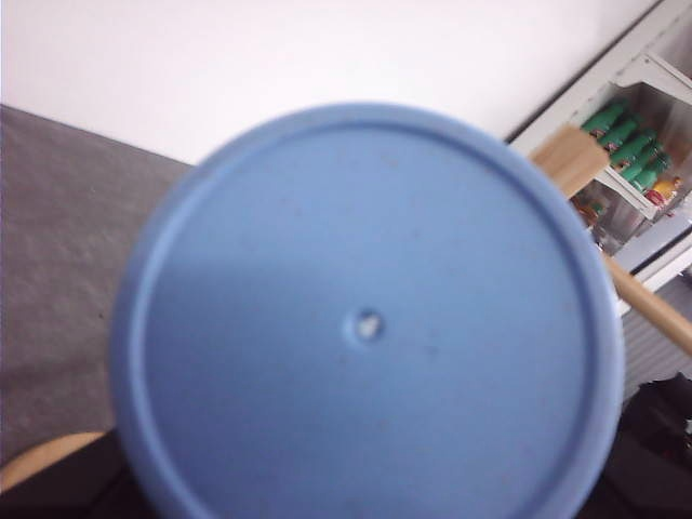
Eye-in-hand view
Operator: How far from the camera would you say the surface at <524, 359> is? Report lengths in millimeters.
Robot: 72 millimeters.
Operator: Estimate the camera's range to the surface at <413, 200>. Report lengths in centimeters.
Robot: Estimated at 8 centimeters.
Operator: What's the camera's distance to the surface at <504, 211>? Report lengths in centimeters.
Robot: I'd estimate 8 centimeters.
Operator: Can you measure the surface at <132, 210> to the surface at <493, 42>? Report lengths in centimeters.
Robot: Best guess: 84 centimeters.
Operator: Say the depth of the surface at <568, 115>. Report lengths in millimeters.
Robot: 1478 millimeters, roughly.
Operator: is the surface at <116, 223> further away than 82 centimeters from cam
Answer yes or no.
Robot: no
